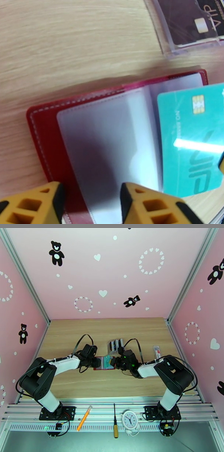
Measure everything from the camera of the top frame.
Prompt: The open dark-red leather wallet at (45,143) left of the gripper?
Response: Yes.

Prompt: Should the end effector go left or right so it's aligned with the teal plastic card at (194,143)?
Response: Right.

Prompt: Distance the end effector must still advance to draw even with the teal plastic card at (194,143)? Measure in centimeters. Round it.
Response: 1 centimeter.

